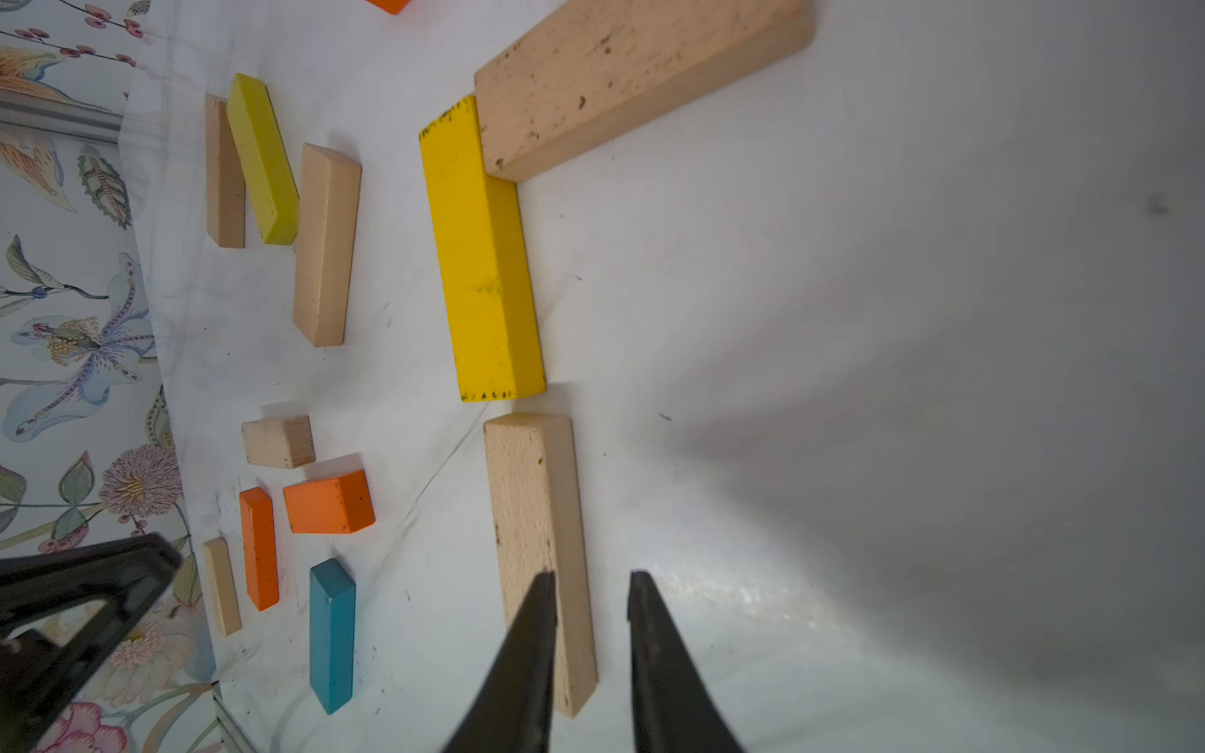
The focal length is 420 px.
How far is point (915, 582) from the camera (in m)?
0.088
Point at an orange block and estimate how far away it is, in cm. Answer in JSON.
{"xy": [328, 506], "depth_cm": 22.6}
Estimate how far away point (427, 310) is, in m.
0.177
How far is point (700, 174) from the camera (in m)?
0.103
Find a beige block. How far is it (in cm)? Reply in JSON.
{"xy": [529, 443], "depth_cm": 12.8}
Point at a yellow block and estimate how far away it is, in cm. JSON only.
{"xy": [474, 199], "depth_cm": 13.1}
